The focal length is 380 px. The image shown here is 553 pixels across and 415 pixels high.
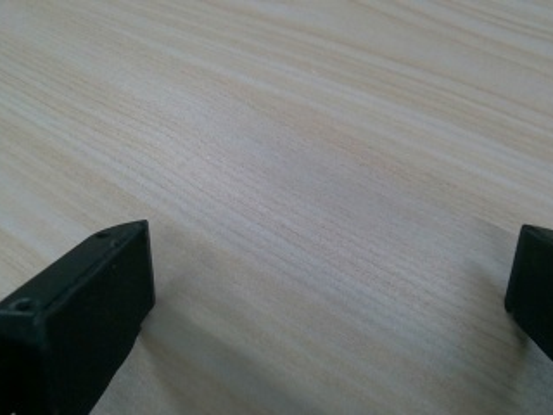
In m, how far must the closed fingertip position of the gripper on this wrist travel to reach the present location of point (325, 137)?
0.031

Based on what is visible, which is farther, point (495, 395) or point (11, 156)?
point (11, 156)

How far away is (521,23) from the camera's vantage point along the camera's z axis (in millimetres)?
144

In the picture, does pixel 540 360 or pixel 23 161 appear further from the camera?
pixel 23 161

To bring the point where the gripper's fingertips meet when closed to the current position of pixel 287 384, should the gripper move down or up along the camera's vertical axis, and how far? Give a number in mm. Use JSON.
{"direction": "down", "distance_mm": 36}

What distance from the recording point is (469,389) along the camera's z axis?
0.286ft

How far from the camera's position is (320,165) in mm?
117

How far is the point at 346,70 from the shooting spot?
0.445 ft

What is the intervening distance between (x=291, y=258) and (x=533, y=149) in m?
0.086

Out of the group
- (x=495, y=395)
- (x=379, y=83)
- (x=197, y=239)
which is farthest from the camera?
(x=379, y=83)

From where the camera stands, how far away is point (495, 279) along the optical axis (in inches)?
3.90

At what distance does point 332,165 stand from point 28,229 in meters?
0.092

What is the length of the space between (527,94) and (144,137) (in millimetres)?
133

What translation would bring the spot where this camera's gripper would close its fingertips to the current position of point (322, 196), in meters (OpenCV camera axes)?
(0.000, -0.010, 0.001)

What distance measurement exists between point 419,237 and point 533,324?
0.036 m

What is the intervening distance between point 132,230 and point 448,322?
3.13 inches

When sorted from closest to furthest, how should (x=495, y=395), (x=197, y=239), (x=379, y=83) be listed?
(x=495, y=395) < (x=197, y=239) < (x=379, y=83)

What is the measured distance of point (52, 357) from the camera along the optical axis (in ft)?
0.174

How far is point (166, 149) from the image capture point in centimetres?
12.2

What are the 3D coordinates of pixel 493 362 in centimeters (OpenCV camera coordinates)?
(5.3, 3.8, 9.0)

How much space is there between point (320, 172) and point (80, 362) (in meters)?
0.080

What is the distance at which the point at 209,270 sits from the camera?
10.4 cm

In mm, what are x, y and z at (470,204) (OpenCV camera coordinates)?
(58, -1, 109)

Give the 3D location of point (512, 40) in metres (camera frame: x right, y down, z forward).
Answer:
(0.091, -0.064, 0.140)

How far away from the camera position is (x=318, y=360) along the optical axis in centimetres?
9.2

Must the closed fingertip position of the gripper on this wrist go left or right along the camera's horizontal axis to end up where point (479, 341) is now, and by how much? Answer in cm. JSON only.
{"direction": "right", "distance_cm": 3.8}
